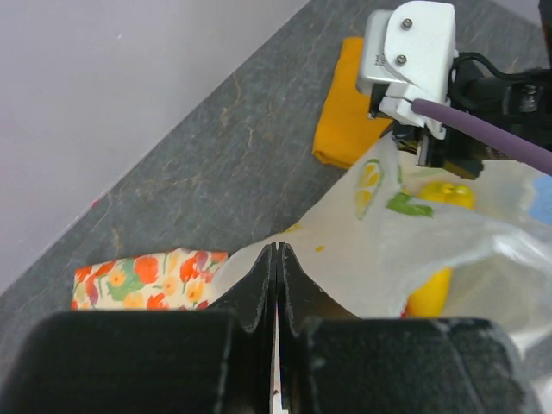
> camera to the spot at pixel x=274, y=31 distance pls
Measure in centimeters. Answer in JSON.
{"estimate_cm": 63.1}
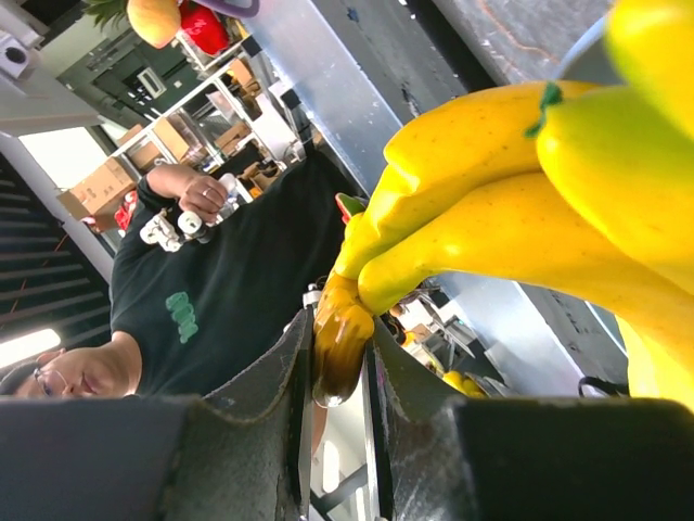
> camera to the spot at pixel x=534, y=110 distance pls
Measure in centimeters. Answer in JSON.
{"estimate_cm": 9.2}
